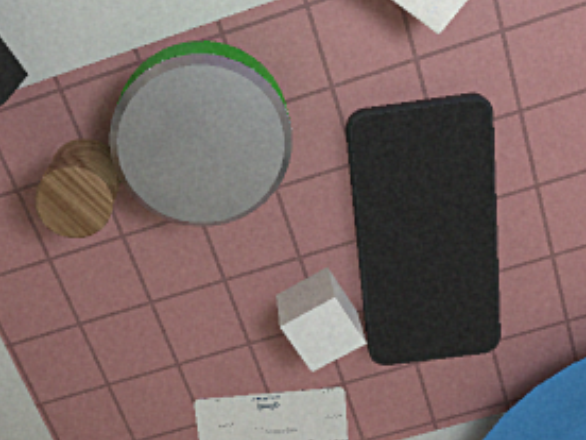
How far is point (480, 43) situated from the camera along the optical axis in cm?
40.9

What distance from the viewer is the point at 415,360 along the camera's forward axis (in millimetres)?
472

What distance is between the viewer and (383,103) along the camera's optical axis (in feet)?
1.370

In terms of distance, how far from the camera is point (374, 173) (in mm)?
424

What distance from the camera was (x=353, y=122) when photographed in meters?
0.412

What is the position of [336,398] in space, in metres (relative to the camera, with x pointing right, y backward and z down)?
(0.024, -0.488, 0.101)

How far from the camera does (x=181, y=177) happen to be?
15.27 inches

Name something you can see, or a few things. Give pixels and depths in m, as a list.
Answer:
- phone (425, 228): 0.439 m
- can (200, 134): 0.380 m
- cylinder (77, 190): 0.379 m
- card (272, 430): 0.495 m

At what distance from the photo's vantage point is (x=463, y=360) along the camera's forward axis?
0.484 metres

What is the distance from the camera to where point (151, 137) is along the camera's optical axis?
37.8cm

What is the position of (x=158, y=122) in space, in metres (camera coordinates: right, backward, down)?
(-0.061, -0.376, -0.044)

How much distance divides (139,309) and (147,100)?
0.439 ft
